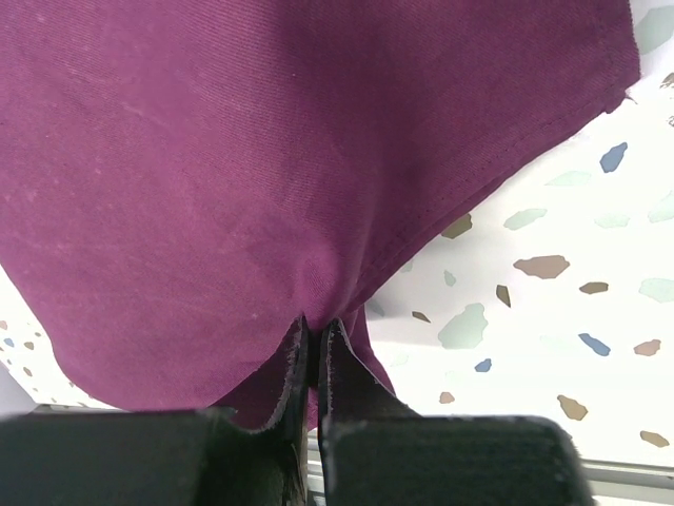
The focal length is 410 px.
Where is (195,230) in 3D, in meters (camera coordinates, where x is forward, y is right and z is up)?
(0.141, -0.051, 0.009)

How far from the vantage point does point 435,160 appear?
14.6 cm

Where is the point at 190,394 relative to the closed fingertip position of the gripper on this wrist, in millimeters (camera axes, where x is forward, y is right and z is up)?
(31, -60, -36)

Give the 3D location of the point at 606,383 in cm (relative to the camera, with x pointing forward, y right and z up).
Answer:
(19.3, 12.5, -6.0)

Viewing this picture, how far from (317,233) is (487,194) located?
0.249 feet

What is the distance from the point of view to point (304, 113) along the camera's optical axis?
0.11m

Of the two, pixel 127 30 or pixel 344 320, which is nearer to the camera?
pixel 127 30

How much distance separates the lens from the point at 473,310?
0.20 m

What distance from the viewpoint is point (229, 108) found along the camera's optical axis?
4.27 inches

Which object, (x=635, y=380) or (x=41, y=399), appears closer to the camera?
(x=635, y=380)

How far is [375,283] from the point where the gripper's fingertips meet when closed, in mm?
26

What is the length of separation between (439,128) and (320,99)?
0.05 metres

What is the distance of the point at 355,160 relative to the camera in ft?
0.39

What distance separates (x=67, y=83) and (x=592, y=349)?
0.23 metres

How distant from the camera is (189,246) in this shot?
0.15 metres

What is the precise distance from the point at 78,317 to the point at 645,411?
265 mm

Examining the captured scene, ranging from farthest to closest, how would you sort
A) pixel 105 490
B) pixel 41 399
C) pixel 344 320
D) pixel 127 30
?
1. pixel 41 399
2. pixel 344 320
3. pixel 127 30
4. pixel 105 490

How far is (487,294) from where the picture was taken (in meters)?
0.19

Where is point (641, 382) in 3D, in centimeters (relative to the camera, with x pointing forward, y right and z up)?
(18.6, 13.7, -5.8)

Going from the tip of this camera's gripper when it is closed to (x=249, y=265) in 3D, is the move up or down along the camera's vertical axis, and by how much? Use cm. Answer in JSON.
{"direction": "up", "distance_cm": 2.1}

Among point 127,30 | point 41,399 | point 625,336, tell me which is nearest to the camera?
point 127,30

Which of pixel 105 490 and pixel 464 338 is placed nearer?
pixel 105 490

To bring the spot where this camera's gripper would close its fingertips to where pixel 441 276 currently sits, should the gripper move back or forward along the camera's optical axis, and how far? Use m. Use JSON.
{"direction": "forward", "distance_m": 0.046}

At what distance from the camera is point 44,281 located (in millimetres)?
174

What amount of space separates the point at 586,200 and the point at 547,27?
6.5 cm

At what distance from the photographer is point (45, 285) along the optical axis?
17.5 cm

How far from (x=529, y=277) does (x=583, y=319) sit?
0.103ft
